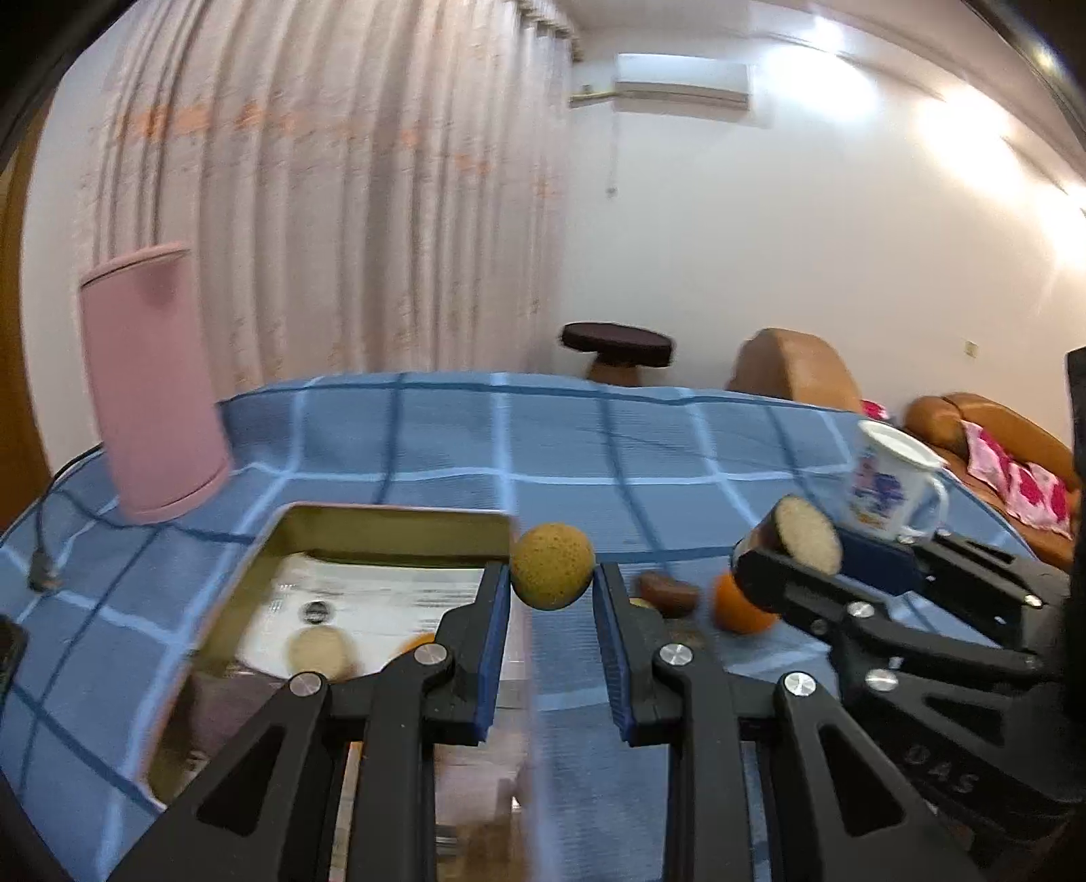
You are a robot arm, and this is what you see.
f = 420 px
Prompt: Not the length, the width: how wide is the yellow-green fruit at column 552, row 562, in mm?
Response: About 24 mm, judging by the image.

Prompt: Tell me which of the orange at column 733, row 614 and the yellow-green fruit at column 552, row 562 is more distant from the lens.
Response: The farther one is the orange.

